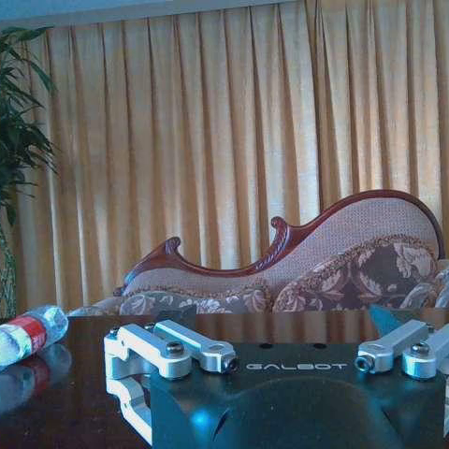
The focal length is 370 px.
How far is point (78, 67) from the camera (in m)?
2.507
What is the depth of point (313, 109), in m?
2.342
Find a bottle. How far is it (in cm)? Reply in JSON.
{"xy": [11, 341], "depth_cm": 49.3}
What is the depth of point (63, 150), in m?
2.539
